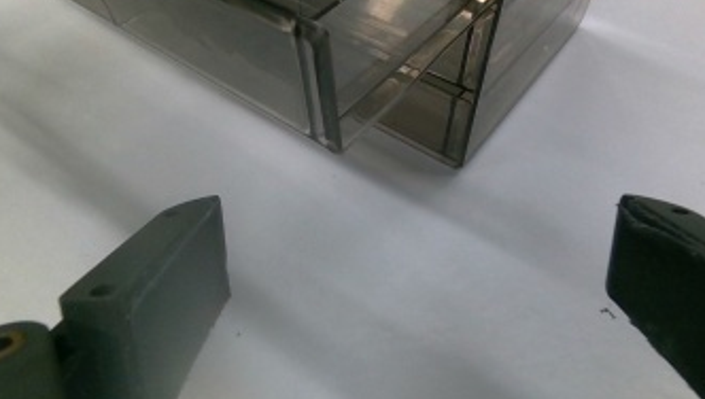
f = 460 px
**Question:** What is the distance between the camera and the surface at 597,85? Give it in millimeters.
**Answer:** 212 mm.

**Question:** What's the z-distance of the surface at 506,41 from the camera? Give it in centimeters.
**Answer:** 14.4 cm.

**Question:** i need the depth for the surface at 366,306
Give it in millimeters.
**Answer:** 147 mm.

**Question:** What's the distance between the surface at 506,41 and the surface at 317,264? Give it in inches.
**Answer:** 3.8 in.

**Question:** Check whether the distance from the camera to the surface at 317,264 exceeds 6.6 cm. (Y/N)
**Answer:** Y.

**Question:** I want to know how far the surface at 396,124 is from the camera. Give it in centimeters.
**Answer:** 18.5 cm.

